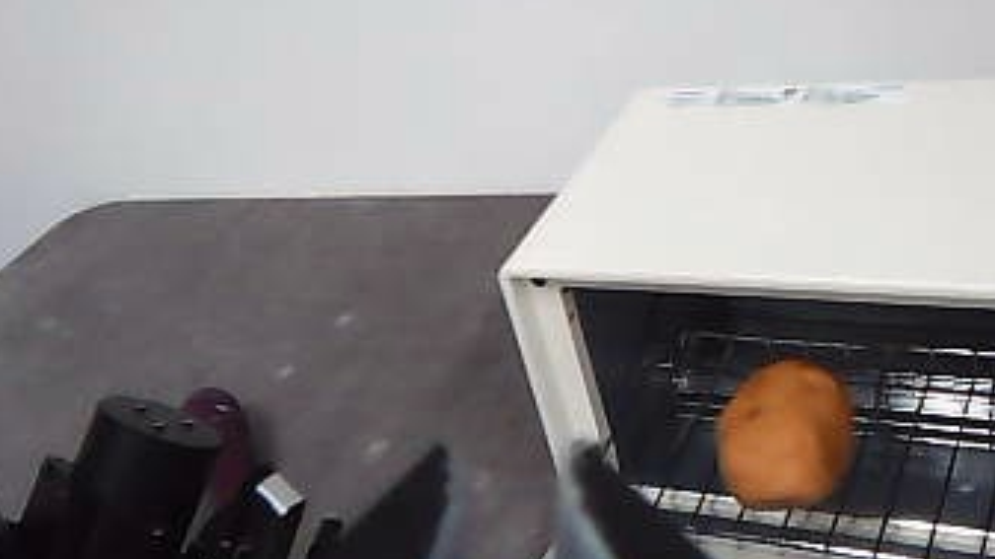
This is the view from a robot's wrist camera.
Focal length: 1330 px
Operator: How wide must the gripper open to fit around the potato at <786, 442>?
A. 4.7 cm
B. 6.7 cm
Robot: B. 6.7 cm
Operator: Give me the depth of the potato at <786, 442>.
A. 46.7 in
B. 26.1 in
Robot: B. 26.1 in
